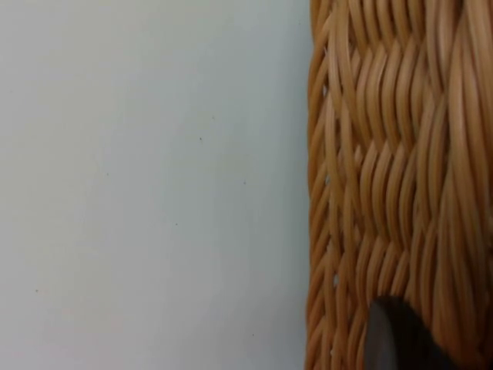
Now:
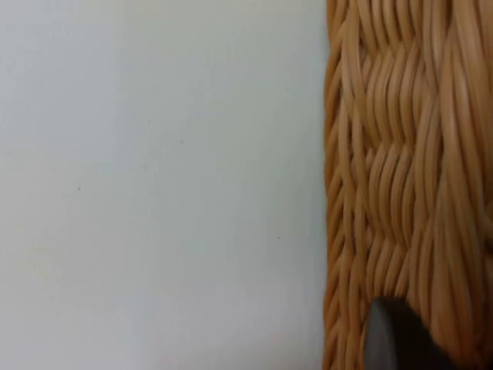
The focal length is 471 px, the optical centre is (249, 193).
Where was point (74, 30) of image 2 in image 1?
out of view
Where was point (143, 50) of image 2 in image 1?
out of view
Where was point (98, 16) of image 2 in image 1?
out of view
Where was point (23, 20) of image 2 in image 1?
out of view
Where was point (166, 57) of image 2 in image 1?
out of view
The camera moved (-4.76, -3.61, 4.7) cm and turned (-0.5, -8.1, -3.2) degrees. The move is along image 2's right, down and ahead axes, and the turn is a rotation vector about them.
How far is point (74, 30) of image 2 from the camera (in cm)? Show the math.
Same point in image 1: out of view, so can't triangulate
Depth by eye ≈ 14.3 cm
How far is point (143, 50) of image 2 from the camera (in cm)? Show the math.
Same point in image 1: out of view, so can't triangulate
Depth by eye ≈ 15.3 cm
